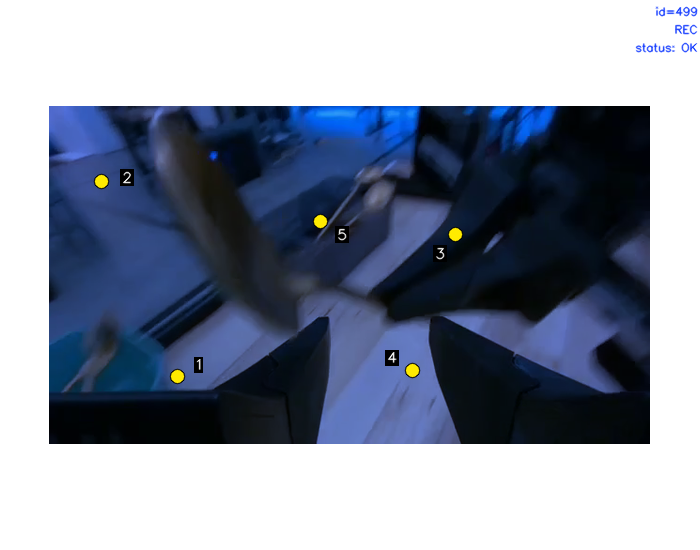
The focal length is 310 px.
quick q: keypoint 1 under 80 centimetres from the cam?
yes

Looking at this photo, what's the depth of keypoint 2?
roughly 368.3 centimetres

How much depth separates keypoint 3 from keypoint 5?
roughly 42.5 centimetres

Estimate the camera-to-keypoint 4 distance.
roughly 31.1 centimetres

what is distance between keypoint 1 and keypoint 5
roughly 33.8 centimetres

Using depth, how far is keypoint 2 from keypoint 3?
roughly 486.5 centimetres

